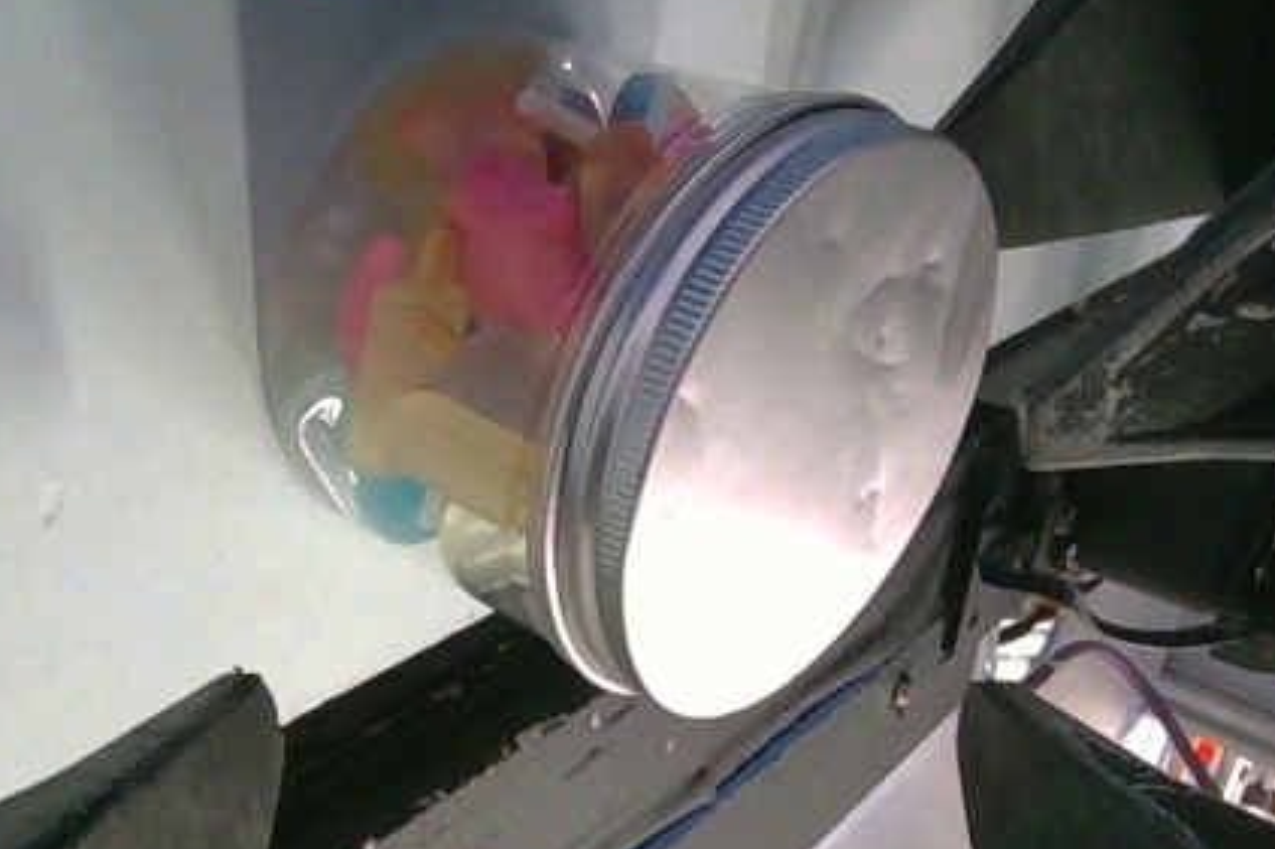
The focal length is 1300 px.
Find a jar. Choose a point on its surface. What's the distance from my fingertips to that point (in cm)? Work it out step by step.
Where the fingertips would meet: pixel (607, 701), depth ≈ 14.9 cm
Jar: pixel (632, 273), depth ≈ 14.3 cm
Ahead = object depth − fingertip depth = 14.3 − 14.9 = -0.6 cm
Right of the fingertips ≈ 0.3 cm
Down from the fingertips ≈ -4.8 cm
Total distance = √(ahead² + right² + down²) = √((-0.6)² + 0.3² + (-4.8)²) = 4.8 cm
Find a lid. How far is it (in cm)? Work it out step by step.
Position in the image: (774, 370)
Edges: (628, 688), (899, 118)
Size in the image = √((899 − 628)² + (688 − 118)²) = 631 px
True size ≈ 7.6 cm
Distance from the camera = focal length × true size / size in the image = 1300 × 7.6 / 631 = 15.7 cm
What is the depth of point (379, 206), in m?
0.167
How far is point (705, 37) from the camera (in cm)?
22.9
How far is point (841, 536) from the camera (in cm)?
18.6
